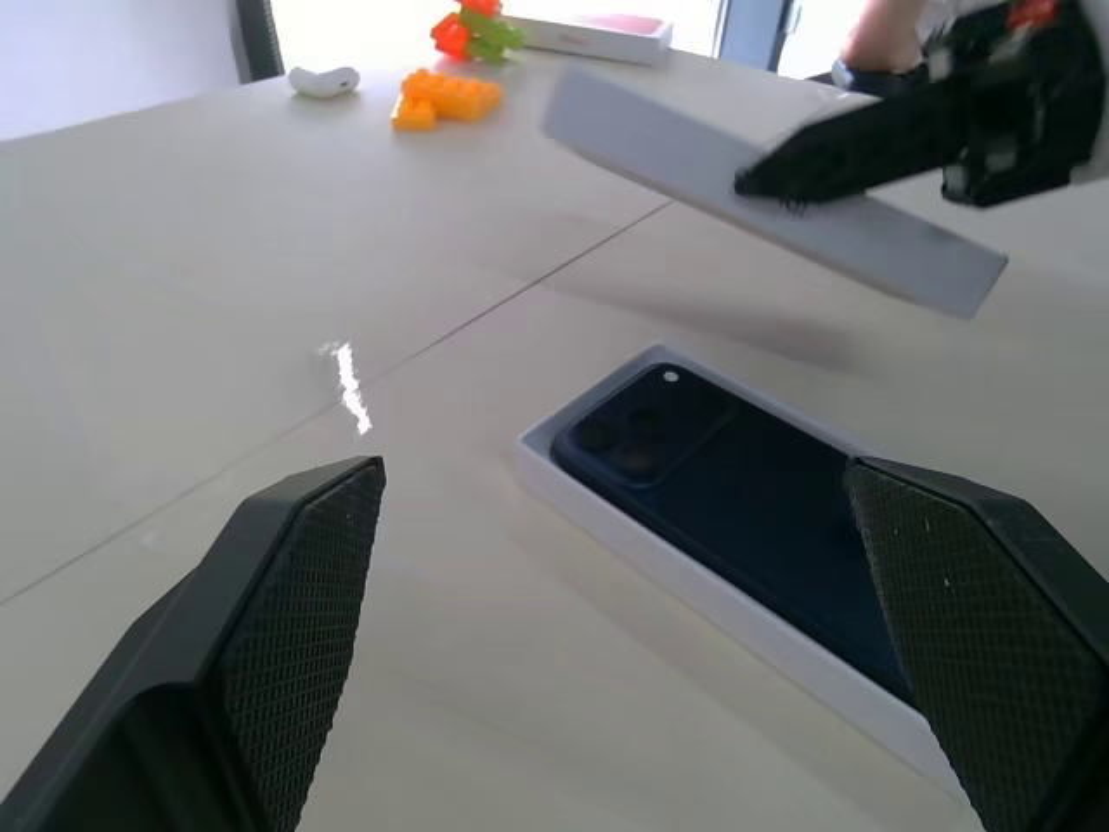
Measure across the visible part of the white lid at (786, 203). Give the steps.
Real size: about 18.7 cm
Endpoints: (551, 97), (987, 294)
Size in the image = sqrt((987 - 551)^2 + (294 - 97)^2) = 478 px
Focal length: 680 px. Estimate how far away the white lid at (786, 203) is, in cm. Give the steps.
Depth = focal length * real size / size in the image = 680 * 18.7 / 478 = 26.6 cm
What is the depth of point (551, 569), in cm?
22.9
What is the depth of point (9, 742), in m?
0.179
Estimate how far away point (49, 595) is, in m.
0.211
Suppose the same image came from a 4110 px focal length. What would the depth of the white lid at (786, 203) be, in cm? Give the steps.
Depth = focal length * real size / size in the image = 4110 * 18.7 / 478 = 160.8 cm
